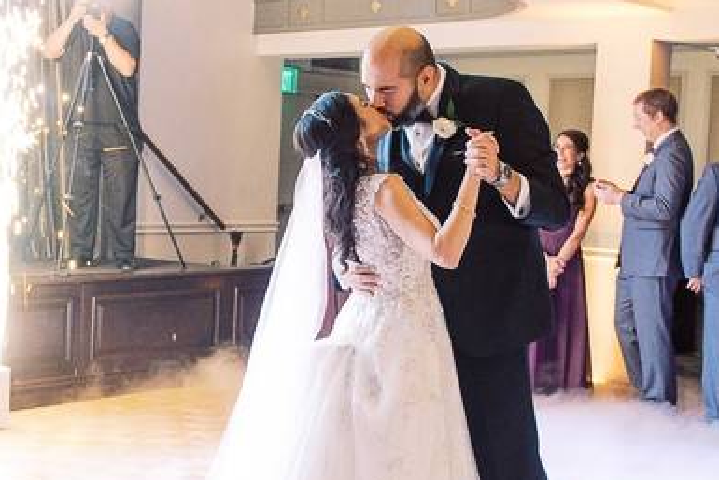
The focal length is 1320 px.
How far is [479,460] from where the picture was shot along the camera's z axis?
3.66 meters

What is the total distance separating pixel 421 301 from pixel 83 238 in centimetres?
522

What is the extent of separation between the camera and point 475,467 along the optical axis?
11.9 feet

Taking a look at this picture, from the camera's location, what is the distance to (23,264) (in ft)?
27.0

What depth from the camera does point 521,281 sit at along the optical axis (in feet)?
11.8

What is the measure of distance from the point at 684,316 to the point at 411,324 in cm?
689

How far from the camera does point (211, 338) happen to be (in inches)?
334

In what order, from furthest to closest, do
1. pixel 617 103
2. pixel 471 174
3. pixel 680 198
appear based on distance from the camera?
pixel 617 103 → pixel 680 198 → pixel 471 174

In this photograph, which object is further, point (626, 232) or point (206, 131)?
point (206, 131)

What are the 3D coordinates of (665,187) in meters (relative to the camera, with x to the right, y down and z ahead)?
(1.59, -0.27, 7.32)

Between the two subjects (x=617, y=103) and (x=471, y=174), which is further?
(x=617, y=103)

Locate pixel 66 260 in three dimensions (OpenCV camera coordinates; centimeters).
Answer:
(-187, 13, 832)

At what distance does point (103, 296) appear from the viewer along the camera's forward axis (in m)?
7.66

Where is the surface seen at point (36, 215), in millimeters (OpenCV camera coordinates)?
(-2158, -165, 8670)

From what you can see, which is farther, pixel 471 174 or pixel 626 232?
pixel 626 232

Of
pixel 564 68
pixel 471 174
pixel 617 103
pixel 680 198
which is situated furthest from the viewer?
pixel 564 68

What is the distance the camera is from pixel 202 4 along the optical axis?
31.6ft

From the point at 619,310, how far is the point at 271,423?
456 cm

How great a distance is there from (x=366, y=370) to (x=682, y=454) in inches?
133

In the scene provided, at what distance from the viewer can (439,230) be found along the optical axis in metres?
3.46

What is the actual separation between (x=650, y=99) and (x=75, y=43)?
3665 mm

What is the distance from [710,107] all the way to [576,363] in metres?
4.81

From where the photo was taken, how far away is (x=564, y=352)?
7937 mm
